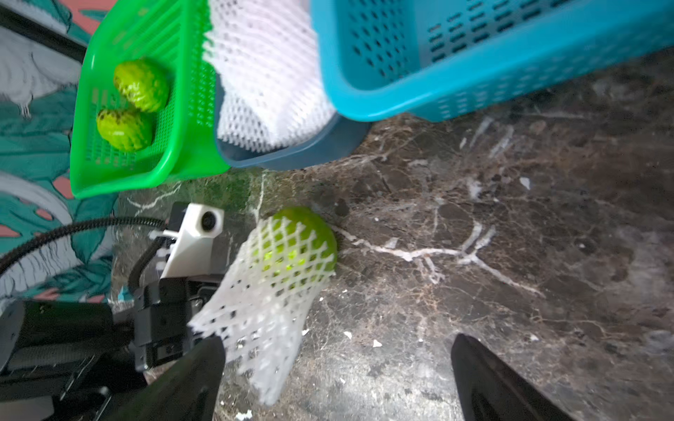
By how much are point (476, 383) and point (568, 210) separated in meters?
0.137

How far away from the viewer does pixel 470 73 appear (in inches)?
3.54

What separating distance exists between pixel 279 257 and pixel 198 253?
0.132 meters

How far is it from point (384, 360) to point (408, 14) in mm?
281

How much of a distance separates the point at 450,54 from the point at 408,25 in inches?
1.78

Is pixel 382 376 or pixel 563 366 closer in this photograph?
pixel 563 366

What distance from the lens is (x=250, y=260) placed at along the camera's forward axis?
0.172 metres

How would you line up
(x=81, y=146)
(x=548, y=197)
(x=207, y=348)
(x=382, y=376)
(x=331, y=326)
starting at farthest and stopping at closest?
(x=81, y=146) → (x=331, y=326) → (x=382, y=376) → (x=548, y=197) → (x=207, y=348)

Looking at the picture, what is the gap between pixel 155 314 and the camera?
0.197 metres

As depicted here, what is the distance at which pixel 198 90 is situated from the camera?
24.8 cm

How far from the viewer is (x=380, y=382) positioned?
20.3 centimetres

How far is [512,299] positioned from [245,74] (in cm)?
25.5

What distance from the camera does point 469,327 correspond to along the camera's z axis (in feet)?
0.569

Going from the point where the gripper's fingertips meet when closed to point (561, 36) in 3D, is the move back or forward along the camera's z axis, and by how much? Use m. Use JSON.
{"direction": "back", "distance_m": 0.018}

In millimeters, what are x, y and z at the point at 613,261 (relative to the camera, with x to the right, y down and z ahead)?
(166, 25, 140)

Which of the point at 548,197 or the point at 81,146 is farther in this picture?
the point at 81,146

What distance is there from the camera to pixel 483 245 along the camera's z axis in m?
0.174

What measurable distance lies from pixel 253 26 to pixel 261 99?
5.0 cm

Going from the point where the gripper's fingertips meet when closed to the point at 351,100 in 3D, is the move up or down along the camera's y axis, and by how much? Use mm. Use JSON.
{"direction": "up", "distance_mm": 105}

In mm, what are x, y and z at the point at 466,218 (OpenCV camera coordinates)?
(101, 2, 180)

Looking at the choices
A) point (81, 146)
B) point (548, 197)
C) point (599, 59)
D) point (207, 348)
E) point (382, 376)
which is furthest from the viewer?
point (81, 146)

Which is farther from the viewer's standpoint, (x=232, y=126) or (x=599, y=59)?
(x=232, y=126)

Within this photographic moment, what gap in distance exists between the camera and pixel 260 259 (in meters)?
0.172

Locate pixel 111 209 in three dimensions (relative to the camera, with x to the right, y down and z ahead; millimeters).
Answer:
(-547, -15, 580)

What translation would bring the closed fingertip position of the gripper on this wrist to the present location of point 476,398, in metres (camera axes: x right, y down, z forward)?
(0.049, 0.008, -0.014)

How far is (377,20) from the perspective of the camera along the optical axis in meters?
0.165

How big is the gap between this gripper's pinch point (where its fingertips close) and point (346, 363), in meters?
0.148
